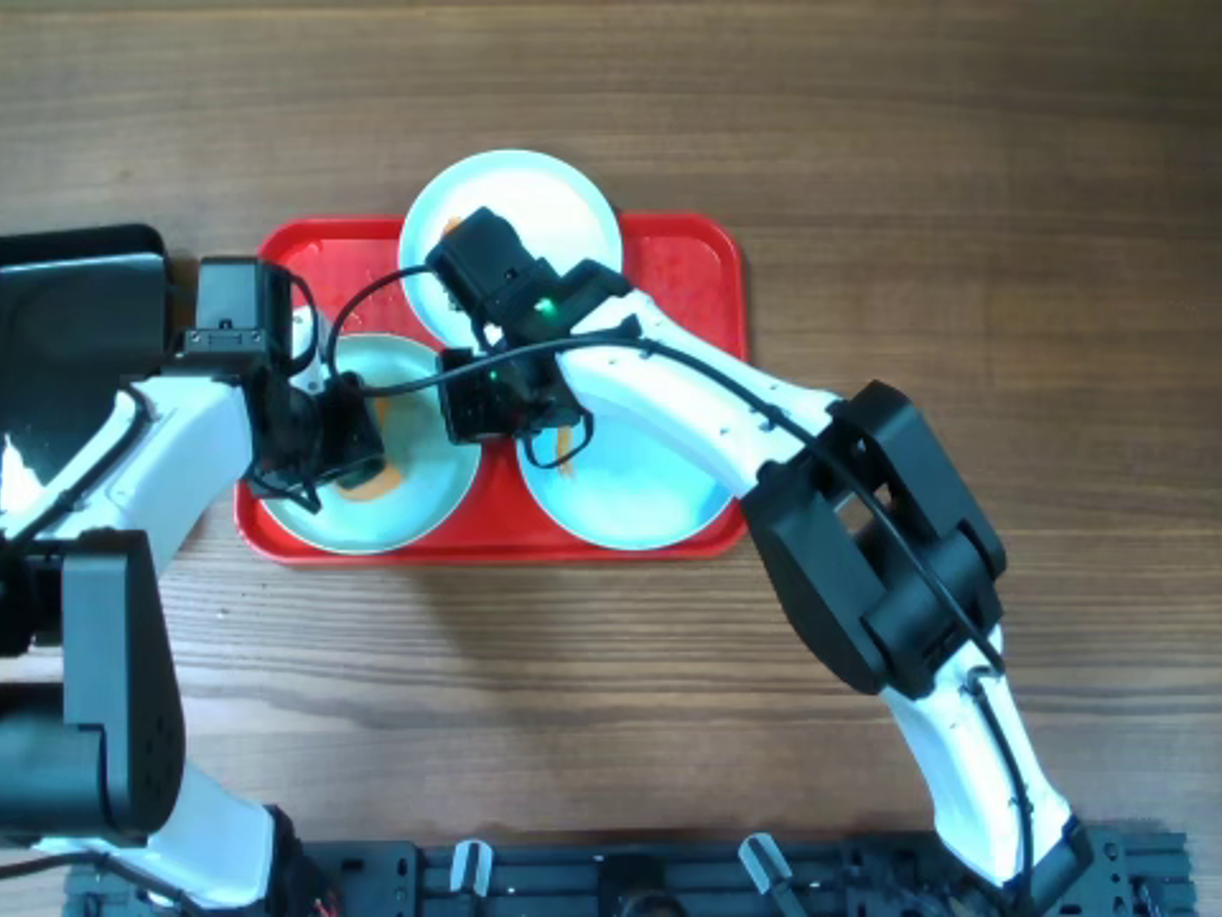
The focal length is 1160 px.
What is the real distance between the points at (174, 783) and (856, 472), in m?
0.339
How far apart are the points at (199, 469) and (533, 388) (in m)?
0.197
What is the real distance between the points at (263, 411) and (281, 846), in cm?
26.4
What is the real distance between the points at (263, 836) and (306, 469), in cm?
24.9
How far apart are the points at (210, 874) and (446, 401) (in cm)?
35.2
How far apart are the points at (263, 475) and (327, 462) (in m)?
0.052
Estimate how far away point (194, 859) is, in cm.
58.2
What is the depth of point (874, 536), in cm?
55.6
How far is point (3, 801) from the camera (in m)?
0.448
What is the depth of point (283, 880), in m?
0.692
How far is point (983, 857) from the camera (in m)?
0.660
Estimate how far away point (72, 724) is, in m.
0.447
